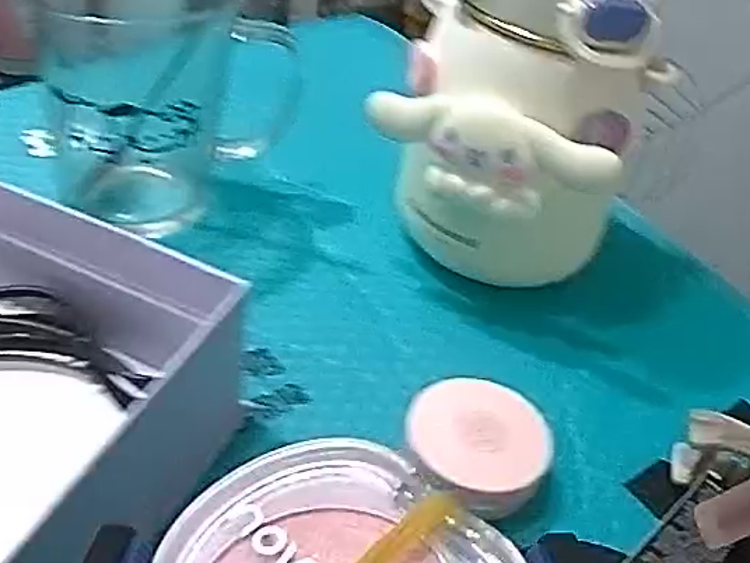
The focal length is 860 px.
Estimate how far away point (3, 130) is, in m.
0.425
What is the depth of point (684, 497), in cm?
27.7
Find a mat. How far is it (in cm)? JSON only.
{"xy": [332, 272], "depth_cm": 37.4}
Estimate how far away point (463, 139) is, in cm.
31.2
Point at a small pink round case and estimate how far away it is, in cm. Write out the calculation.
Position in the image: (480, 433)
Endpoints: (412, 402), (543, 479)
Size in the image = √((543 − 412)² + (479 − 402)²) = 152 px
Actual size ≈ 5.2 cm
Distance = focal length × actual size ÷ size in the image = 860 × 5.2 ÷ 152 = 29.4 cm
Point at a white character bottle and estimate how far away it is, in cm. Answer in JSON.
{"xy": [514, 105], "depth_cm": 31.0}
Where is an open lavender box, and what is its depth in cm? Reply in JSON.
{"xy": [146, 300], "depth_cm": 29.6}
